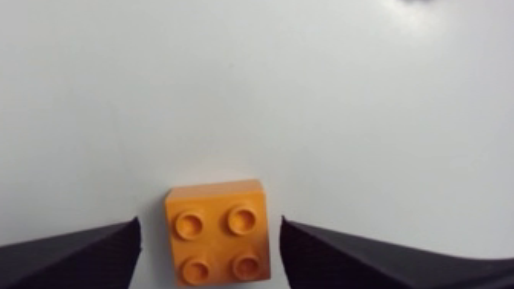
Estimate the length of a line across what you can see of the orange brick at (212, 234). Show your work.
True size ≈ 2.9 cm
Endpoints: (169, 239), (266, 229)
Apparent size = √((266 − 169)² + (239 − 229)²) = 98 px
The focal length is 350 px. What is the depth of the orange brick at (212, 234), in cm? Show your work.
Depth = focal length × true size / apparent size = 350 × 2.9 / 98 = 10.4 cm
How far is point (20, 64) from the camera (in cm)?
12.4
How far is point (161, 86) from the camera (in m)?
0.123
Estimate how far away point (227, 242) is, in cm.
10.0
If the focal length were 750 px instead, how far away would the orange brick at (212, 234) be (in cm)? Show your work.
Depth = focal length × true size / apparent size = 750 × 2.9 / 98 = 22.2 cm
